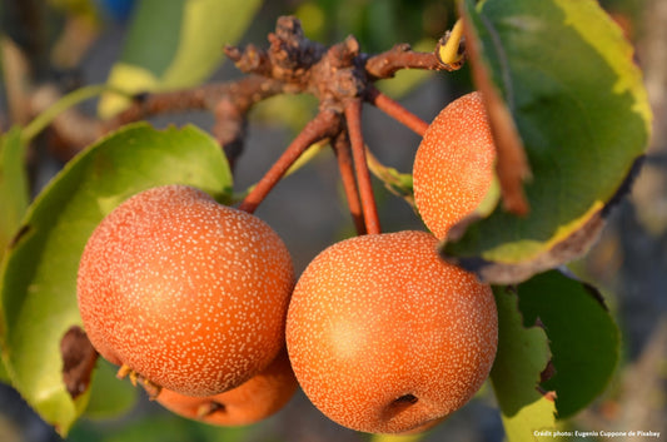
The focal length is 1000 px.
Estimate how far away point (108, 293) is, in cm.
32.0
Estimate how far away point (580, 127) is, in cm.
28.1
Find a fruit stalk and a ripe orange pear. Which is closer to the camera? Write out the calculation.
Fruit stalk: pixel (362, 165), depth ≈ 34.6 cm
Ripe orange pear: pixel (185, 291), depth ≈ 31.4 cm
Comparison: 31.4 < 34.6
Closer: ripe orange pear
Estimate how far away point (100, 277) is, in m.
0.324
